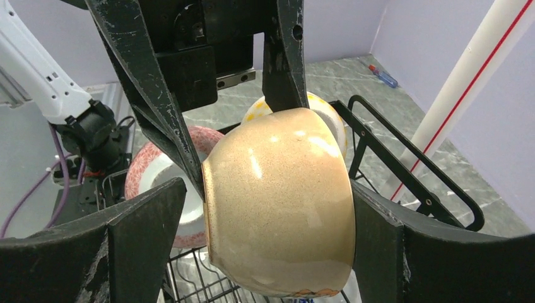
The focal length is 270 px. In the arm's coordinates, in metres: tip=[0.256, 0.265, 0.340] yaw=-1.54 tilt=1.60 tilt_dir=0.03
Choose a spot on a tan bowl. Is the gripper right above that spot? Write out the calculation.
Tan bowl: at (279, 213)
Where the gripper would land: (261, 184)
Gap right in the picture ≈ 0.009 m
Gap up in the picture ≈ -0.025 m
Picture right, in the arm's axes = (cos(yaw), sin(yaw)) = (cos(-1.54), sin(-1.54)) = (0.031, -1.000)
Picture up, in the arm's axes = (-sin(yaw), cos(yaw)) = (1.000, 0.031)
Move = gap right · picture right + gap up · picture up = 0.009 · (0.031, -1.000) + (-0.025) · (1.000, 0.031) = (-0.025, -0.010) m
Target = tip + move = (0.256, 0.265) + (-0.025, -0.010) = (0.231, 0.255) m
Length of the move = √((-0.025)² + (-0.010)²) = 0.027 m
Lined up (within 0.02 m)? 0.027 ≥ 0.02, so no
